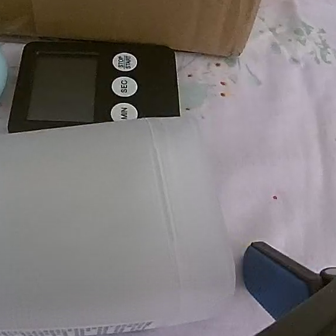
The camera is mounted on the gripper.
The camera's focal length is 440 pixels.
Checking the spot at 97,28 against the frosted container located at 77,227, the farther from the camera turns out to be the spot at 97,28.
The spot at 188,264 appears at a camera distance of 12 centimetres.
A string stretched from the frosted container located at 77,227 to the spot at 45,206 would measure 1 centimetre.
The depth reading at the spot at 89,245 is 11 centimetres.
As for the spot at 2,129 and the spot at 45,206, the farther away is the spot at 2,129.
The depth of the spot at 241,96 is 20 centimetres.
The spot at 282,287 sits 11 centimetres from the camera.
